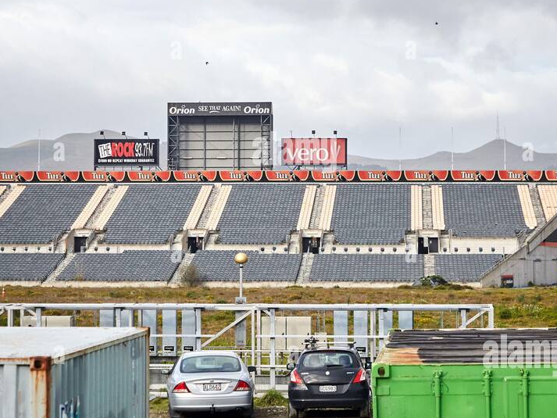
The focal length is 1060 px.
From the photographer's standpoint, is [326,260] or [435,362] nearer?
[435,362]

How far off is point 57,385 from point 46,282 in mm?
66522

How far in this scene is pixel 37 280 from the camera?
74.3m

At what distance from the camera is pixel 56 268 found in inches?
2996

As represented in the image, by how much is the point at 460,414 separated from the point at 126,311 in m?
16.4

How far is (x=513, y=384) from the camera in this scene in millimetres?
11415

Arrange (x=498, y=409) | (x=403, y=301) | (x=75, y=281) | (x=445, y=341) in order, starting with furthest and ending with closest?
(x=75, y=281), (x=403, y=301), (x=445, y=341), (x=498, y=409)

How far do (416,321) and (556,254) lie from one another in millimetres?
35505

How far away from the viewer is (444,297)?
56.7 meters

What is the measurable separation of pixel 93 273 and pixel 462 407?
64.6 metres

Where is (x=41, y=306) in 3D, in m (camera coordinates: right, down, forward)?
(-5.66, 2.33, 25.50)

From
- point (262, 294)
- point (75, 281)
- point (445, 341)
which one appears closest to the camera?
point (445, 341)

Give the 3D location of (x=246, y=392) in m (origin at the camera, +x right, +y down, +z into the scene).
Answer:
(-0.63, 3.59, 20.90)

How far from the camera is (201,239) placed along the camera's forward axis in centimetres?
7965

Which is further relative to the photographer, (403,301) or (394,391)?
(403,301)

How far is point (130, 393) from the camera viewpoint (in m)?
12.1

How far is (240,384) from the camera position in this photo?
823 inches

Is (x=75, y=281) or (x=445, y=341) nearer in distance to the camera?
(x=445, y=341)

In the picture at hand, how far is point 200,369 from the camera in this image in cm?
2117

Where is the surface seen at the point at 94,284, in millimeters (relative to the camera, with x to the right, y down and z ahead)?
(-12547, 5101, 72681)

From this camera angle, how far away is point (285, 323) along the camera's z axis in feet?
89.8

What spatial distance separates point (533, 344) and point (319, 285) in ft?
191

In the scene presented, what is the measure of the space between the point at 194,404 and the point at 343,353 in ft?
10.6
